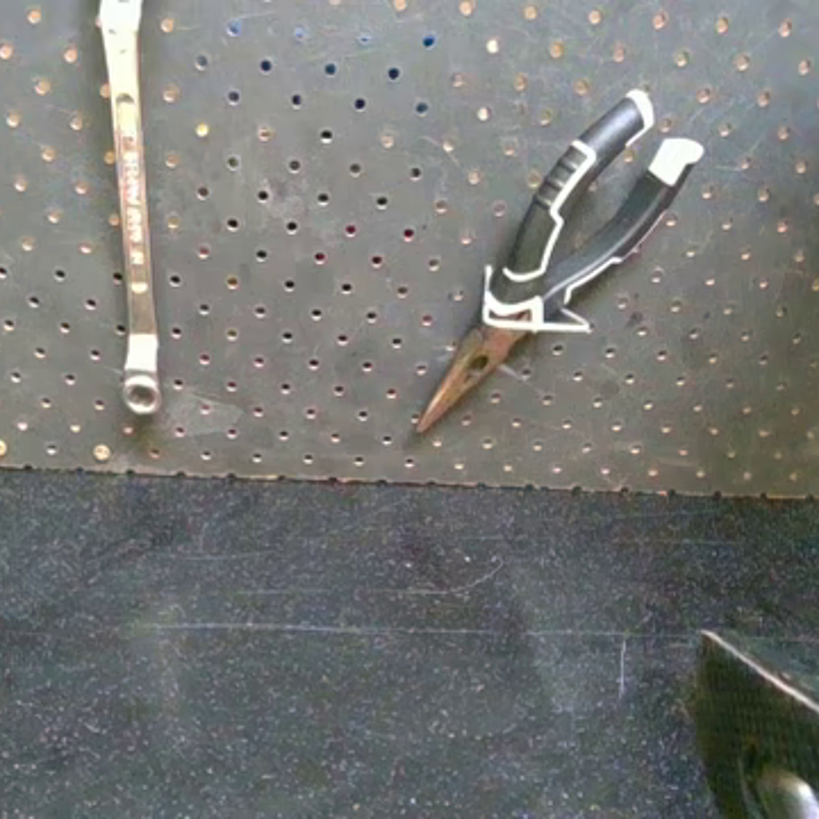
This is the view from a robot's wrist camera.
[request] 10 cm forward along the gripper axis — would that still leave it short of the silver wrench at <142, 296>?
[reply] yes
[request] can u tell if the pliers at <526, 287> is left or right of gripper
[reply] right
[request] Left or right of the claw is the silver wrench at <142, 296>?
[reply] left
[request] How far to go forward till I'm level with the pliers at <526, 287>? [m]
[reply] ~0.249 m
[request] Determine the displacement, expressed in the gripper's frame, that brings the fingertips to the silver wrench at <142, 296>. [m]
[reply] 0.089 m to the left / 0.028 m down / 0.253 m forward
